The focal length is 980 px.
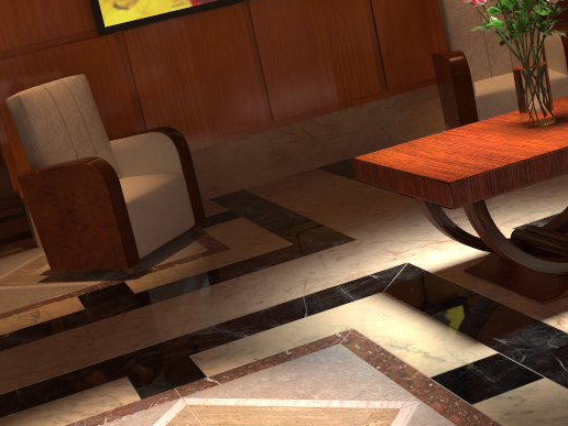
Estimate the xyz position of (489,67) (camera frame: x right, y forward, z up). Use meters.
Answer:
(1.22, 5.89, 0.87)

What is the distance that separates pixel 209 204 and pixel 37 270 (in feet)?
3.84

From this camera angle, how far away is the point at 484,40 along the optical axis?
587cm

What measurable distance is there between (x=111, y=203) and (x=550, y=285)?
6.99ft

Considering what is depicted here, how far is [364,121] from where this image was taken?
6.33 metres

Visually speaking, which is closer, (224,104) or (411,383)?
(411,383)

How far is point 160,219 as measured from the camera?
16.2 feet

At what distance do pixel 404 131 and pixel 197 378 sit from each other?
3458 mm

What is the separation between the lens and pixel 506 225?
430 centimetres

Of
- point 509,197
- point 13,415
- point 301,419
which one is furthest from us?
point 509,197

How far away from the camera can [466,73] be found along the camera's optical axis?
217 inches

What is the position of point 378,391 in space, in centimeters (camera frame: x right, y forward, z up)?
(28, 297, -54)

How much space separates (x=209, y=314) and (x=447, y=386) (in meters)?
1.32

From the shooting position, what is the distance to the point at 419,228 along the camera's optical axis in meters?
4.52

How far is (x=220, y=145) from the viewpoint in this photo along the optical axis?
6.02 m

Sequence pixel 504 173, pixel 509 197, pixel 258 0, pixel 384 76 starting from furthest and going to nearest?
pixel 384 76 > pixel 258 0 > pixel 509 197 > pixel 504 173

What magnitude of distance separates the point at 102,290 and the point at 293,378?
5.54 ft

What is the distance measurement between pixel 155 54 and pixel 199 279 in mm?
1826

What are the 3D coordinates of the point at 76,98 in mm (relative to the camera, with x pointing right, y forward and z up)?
(-1103, 5124, 609)

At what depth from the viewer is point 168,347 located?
3.69m

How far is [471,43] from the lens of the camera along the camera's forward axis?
19.3 feet

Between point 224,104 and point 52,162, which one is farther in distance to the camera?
point 224,104

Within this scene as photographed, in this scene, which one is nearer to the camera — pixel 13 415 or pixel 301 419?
pixel 301 419
